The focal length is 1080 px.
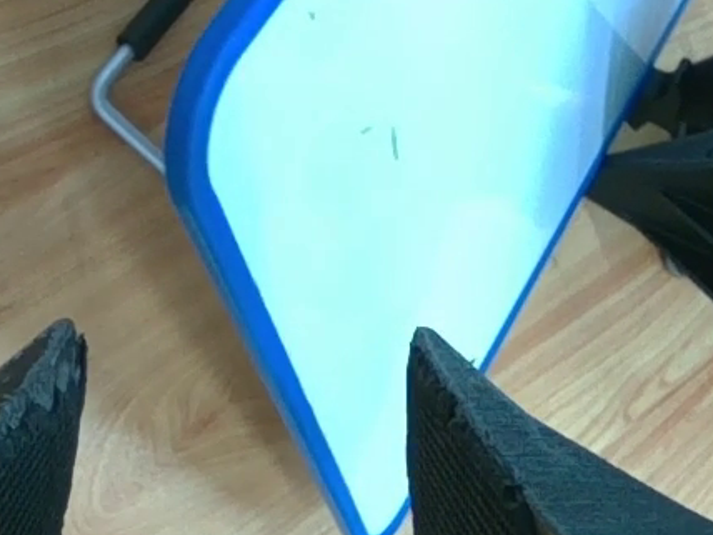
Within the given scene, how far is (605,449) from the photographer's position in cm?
43.1

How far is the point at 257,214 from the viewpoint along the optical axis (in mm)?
207

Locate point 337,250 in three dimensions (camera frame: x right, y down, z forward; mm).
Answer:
(-5, -4, 244)

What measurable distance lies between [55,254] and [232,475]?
0.089 metres

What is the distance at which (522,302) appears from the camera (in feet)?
1.239

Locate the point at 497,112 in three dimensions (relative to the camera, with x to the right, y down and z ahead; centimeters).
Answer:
(3.7, -4.2, 29.7)

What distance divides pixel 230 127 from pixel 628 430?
0.295 meters

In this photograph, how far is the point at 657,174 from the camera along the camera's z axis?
0.377 metres

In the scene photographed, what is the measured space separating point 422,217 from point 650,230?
0.153 metres

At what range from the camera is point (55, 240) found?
11.80 inches

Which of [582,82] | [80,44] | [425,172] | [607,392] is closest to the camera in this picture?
[425,172]

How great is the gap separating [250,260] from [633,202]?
222 millimetres

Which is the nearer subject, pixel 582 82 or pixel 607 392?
pixel 582 82

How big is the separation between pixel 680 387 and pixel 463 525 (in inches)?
14.59

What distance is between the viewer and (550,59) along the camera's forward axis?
322 millimetres

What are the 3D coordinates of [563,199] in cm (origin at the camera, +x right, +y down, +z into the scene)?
(7.1, -2.4, 38.5)

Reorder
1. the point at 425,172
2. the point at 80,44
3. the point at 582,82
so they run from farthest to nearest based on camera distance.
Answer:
the point at 582,82
the point at 80,44
the point at 425,172

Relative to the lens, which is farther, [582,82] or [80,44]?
[582,82]

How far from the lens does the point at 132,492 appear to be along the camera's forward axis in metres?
0.314

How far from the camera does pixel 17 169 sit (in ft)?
0.960

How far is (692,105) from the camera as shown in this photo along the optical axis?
421mm

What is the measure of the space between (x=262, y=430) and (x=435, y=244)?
90 mm
